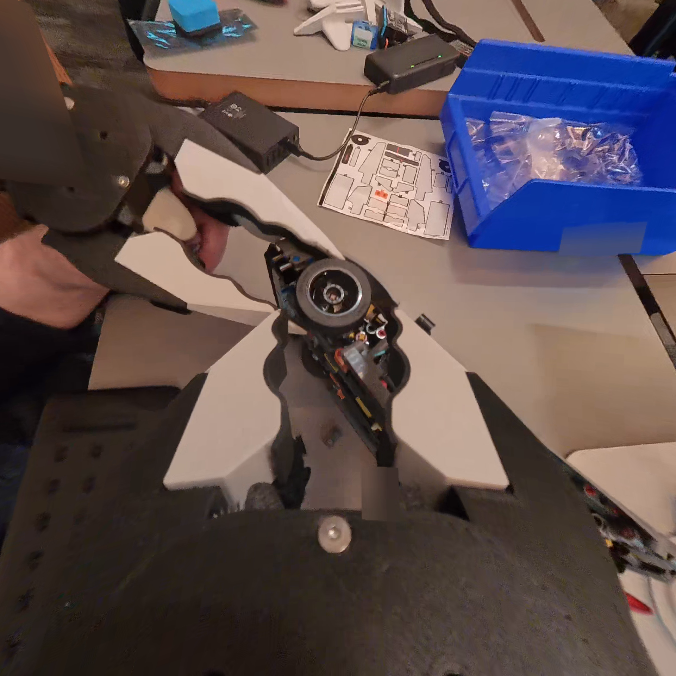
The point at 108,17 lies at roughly 162.8 cm from the camera.
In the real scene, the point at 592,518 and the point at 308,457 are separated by 20.9 cm, point to point.
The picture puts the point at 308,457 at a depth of 23.9 cm.
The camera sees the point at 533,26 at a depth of 48.6 cm.
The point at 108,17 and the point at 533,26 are 239.4 cm apart.
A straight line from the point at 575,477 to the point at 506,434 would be 12.0 cm long.
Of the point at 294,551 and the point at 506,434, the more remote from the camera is the point at 506,434.
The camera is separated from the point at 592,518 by 5.6 cm.
